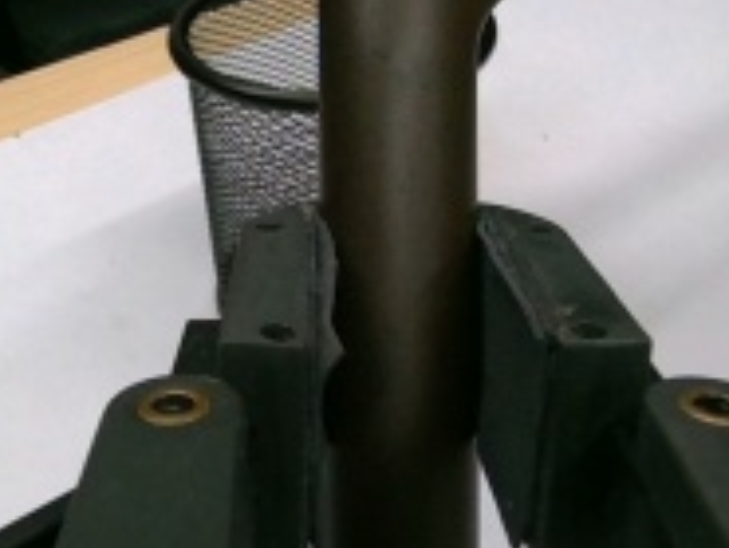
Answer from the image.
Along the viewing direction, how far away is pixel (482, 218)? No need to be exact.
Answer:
Around 9 cm.
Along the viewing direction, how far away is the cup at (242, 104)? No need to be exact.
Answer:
Around 21 cm.
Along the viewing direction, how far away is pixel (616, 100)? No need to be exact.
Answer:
Around 40 cm.
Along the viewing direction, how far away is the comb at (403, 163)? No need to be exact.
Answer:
Around 9 cm.
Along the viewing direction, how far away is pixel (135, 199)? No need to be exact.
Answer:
Around 34 cm.
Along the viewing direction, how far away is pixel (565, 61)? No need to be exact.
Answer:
Around 43 cm.
